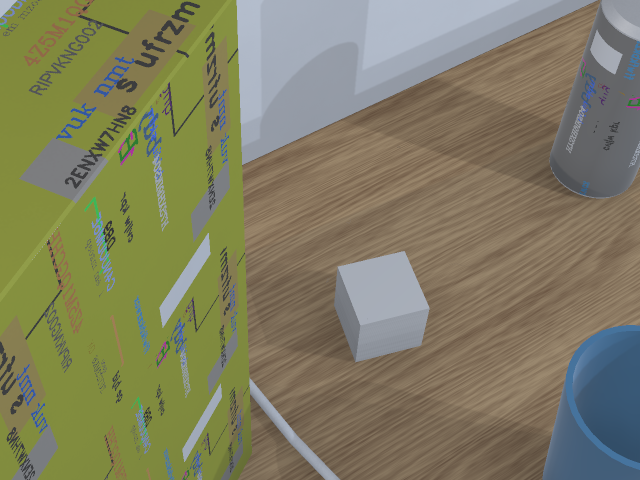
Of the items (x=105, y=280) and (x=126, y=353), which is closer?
(x=105, y=280)

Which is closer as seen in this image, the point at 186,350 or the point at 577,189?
the point at 186,350

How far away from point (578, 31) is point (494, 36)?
0.267 ft

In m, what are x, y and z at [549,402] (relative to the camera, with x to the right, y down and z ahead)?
(0.122, 0.086, 0.549)

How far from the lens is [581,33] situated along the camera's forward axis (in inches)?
28.37

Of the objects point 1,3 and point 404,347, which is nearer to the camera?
point 1,3

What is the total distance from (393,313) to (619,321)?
0.14 m

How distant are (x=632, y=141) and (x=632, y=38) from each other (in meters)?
0.08

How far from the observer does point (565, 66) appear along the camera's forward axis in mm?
701

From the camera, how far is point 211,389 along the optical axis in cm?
40.9

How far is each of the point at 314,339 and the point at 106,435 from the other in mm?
258

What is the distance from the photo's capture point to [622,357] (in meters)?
0.48

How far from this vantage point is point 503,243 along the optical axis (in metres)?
0.61

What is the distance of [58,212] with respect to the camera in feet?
0.78

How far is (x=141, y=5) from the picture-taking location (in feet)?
0.92

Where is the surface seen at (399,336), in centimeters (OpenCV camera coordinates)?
(4.2, 5.1, 55.1)

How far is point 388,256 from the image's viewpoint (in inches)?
21.84
